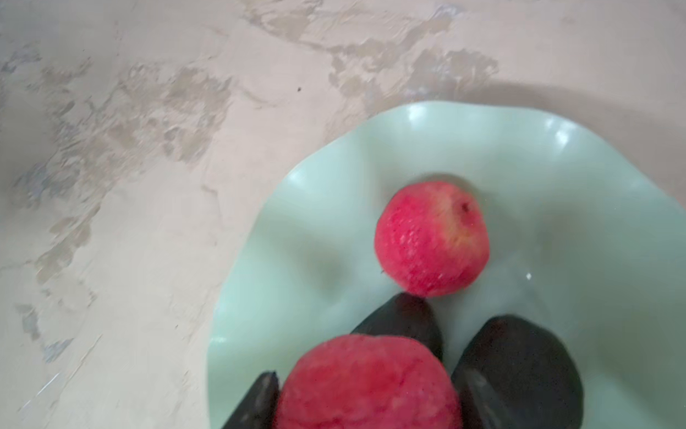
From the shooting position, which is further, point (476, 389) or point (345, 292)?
point (345, 292)

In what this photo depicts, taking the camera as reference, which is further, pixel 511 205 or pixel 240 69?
pixel 240 69

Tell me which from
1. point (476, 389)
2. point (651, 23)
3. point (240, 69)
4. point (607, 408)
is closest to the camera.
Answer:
point (476, 389)

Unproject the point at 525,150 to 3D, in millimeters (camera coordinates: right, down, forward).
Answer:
(91, -30, 177)

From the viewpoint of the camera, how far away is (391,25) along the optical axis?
286 mm

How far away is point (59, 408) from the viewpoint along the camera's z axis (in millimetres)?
291

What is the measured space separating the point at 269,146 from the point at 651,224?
24.3 cm

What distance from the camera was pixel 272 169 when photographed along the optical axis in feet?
0.937

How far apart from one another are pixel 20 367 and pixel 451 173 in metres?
0.353

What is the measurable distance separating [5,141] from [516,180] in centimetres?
48.5

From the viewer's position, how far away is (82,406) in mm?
285

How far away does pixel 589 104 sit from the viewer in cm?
22.1

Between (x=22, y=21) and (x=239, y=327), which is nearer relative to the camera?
(x=239, y=327)

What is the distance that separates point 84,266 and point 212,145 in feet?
0.448

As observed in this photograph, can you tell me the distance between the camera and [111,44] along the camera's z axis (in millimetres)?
391

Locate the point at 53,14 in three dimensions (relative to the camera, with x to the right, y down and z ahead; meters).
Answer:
(-0.334, -0.218, 0.441)

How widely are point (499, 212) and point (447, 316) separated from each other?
0.209ft

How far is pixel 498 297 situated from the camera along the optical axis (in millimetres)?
209

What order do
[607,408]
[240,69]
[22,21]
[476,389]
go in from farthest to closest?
[22,21], [240,69], [607,408], [476,389]

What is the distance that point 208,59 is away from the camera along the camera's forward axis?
0.340m

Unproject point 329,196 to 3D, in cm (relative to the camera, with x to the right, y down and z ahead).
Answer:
(-0.7, -1.0, 20.7)

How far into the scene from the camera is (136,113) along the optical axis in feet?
1.148

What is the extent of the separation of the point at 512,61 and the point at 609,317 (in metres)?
0.163
